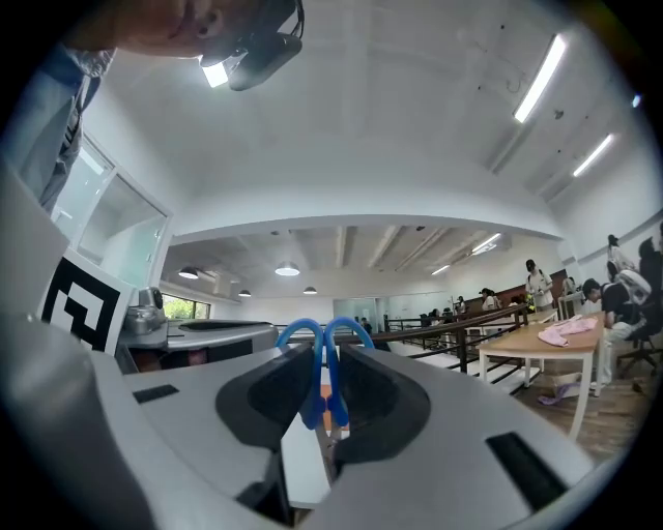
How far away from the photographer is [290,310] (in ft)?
23.12

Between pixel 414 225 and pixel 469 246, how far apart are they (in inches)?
205.98

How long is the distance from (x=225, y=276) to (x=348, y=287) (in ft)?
16.61

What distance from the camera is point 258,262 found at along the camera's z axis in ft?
19.22

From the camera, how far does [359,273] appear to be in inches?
289.16

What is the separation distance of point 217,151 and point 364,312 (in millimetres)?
7377

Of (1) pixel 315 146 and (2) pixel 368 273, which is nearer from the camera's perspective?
(1) pixel 315 146

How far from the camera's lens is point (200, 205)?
1767 mm

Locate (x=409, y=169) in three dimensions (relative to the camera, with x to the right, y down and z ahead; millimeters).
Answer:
(1117, -1368, 1839)

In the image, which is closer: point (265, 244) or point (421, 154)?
point (421, 154)

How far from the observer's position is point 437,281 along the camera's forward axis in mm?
6821

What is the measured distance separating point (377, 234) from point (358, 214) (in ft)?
11.69

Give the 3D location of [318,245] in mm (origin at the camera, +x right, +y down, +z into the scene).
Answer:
(-395, -735, 5409)

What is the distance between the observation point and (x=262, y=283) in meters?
7.27

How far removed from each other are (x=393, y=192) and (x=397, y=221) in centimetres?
37.5

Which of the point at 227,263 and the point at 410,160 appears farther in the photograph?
the point at 227,263

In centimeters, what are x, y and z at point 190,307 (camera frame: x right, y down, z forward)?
(-562.6, 165.9, 494.5)

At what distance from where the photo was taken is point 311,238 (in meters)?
4.95

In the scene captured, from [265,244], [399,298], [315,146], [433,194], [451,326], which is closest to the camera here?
[451,326]

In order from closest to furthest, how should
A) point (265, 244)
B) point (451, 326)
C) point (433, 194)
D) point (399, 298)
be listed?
point (451, 326) → point (433, 194) → point (265, 244) → point (399, 298)

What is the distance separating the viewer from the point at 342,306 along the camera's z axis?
7.12 meters

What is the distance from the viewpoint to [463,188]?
1.74m

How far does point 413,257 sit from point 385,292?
7.057 ft
